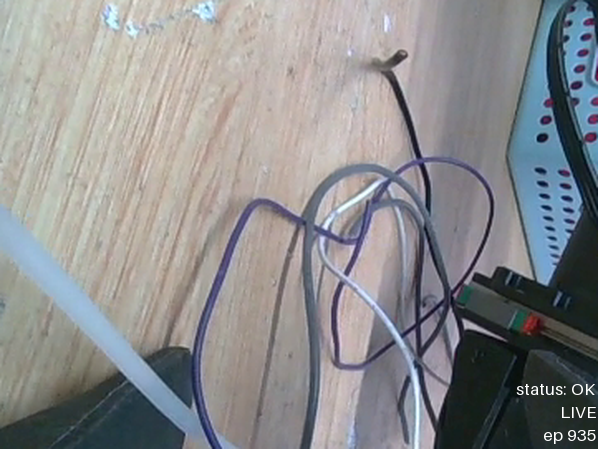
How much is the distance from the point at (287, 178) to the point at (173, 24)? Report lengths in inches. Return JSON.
{"estimate_in": 2.3}
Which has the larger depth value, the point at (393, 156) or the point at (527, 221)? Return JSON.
{"estimate": "point at (527, 221)"}
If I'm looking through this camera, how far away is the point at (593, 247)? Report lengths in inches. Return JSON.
{"estimate_in": 8.4}
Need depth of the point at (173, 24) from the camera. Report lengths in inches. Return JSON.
{"estimate_in": 5.9}
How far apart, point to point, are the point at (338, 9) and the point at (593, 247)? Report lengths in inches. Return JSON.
{"estimate_in": 4.6}
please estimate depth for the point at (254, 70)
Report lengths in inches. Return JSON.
{"estimate_in": 7.0}
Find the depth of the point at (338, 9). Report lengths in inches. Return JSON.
{"estimate_in": 8.5}
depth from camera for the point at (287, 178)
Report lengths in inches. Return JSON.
{"estimate_in": 7.7}
